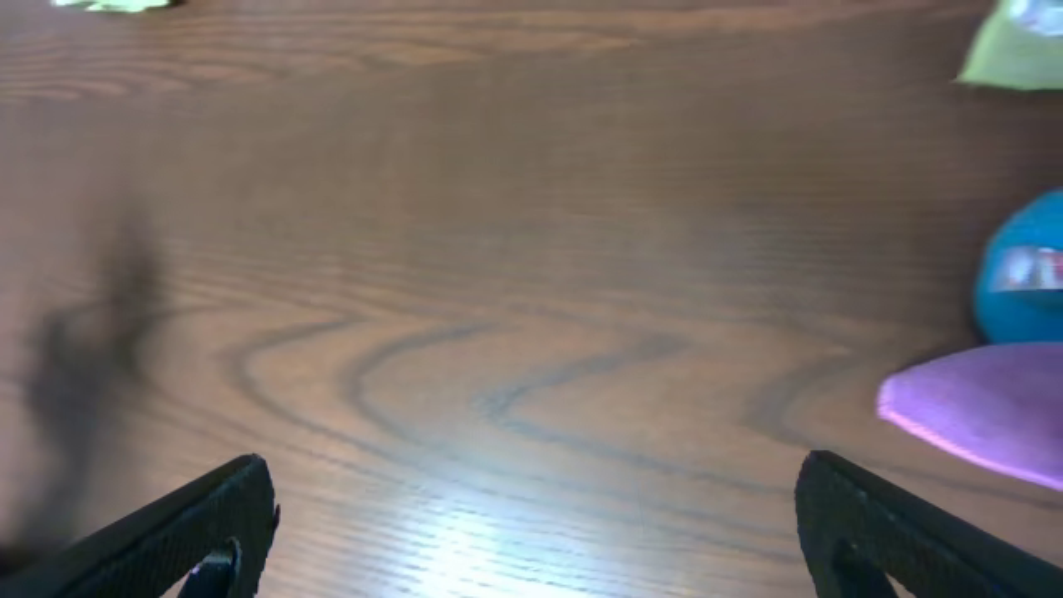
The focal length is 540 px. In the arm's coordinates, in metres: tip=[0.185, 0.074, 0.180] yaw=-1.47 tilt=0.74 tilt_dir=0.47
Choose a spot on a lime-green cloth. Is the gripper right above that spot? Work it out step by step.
Lime-green cloth: at (1017, 55)
Spot straight below the gripper: (644, 456)
Gap right in the image ≈ 0.177 m
Gap up in the image ≈ 0.179 m
Image right, in the arm's axes = (cos(yaw), sin(yaw)) = (cos(-1.47), sin(-1.47)) = (0.101, -0.995)
Image up, in the arm's axes = (-sin(yaw), cos(yaw)) = (0.995, 0.101)
Move = gap right × image right + gap up × image up = 0.177 × (0.101, -0.995) + 0.179 × (0.995, 0.101) = (0.196, -0.158) m
Target = tip + move = (0.185, 0.074) + (0.196, -0.158) = (0.381, -0.084) m
Distance to move = √(0.196² + (-0.158)²) = 0.252 m
Lined up (within 0.02 m)? 0.252 ≥ 0.02, so no
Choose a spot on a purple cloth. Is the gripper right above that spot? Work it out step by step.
Purple cloth: at (975, 401)
Spot straight below the gripper: (644, 456)
Gap right in the image ≈ 0.136 m
Gap up in the image ≈ 0.024 m
Image right, in the arm's axes = (cos(yaw), sin(yaw)) = (cos(-1.47), sin(-1.47)) = (0.101, -0.995)
Image up, in the arm's axes = (-sin(yaw), cos(yaw)) = (0.995, 0.101)
Move = gap right × image right + gap up × image up = 0.136 × (0.101, -0.995) + 0.024 × (0.995, 0.101) = (0.038, -0.133) m
Target = tip + move = (0.185, 0.074) + (0.038, -0.133) = (0.223, -0.059) m
Distance to move = √(0.038² + (-0.133)²) = 0.138 m
Lined up (within 0.02 m)? 0.138 ≥ 0.02, so no
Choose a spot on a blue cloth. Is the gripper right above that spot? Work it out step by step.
Blue cloth: at (1020, 316)
Spot straight below the gripper: (644, 456)
Gap right in the image ≈ 0.163 m
Gap up in the image ≈ 0.061 m
Image right, in the arm's axes = (cos(yaw), sin(yaw)) = (cos(-1.47), sin(-1.47)) = (0.101, -0.995)
Image up, in the arm's axes = (-sin(yaw), cos(yaw)) = (0.995, 0.101)
Move = gap right × image right + gap up × image up = 0.163 × (0.101, -0.995) + 0.061 × (0.995, 0.101) = (0.077, -0.156) m
Target = tip + move = (0.185, 0.074) + (0.077, -0.156) = (0.262, -0.082) m
Distance to move = √(0.077² + (-0.156)²) = 0.174 m
Lined up (within 0.02 m)? 0.174 ≥ 0.02, so no
